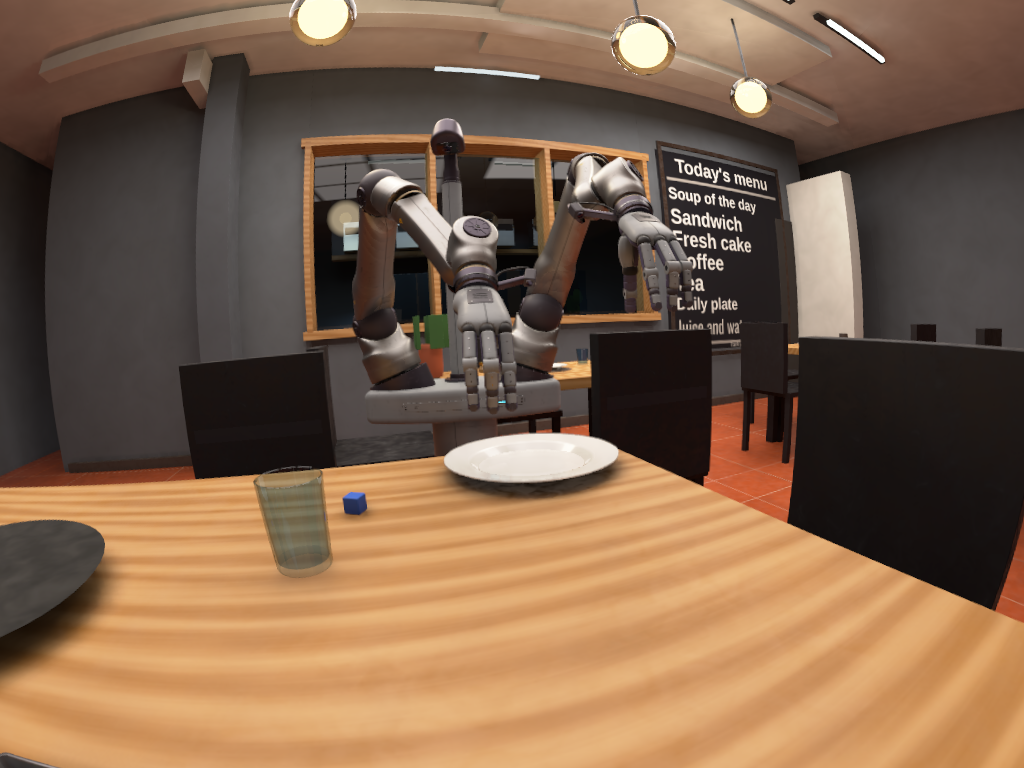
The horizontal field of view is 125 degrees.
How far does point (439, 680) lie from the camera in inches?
9.82

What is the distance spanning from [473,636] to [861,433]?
0.596 m

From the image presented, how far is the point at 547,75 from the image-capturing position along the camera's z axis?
388.7 cm

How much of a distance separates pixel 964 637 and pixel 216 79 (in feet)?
14.883

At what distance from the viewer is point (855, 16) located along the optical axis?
2192mm

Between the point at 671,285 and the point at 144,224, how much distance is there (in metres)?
4.318

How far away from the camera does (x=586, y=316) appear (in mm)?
4245

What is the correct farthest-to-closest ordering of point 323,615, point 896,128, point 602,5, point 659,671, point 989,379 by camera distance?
point 896,128 → point 602,5 → point 989,379 → point 323,615 → point 659,671

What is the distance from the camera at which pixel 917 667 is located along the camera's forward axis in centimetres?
17.7

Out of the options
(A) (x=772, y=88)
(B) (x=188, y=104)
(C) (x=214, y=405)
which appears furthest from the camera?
(A) (x=772, y=88)

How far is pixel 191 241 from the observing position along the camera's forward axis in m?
3.177

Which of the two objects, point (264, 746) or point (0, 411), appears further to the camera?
point (0, 411)

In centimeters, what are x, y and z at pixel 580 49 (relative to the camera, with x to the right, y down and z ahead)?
(57.4, -280.1, 323.0)

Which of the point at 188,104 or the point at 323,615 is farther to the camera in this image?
the point at 188,104

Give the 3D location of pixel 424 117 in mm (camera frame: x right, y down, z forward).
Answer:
(-773, -2355, 3660)

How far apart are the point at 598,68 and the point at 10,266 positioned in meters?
6.345

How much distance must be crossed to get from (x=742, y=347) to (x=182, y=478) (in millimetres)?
4246

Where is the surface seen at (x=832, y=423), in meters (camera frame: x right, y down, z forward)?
(0.486, 0.060, 0.599)

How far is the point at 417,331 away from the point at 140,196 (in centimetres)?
325.2

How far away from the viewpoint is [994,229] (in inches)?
124.39

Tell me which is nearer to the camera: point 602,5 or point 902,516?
point 902,516

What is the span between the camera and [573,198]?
0.783 metres

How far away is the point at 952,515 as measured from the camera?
39.5cm
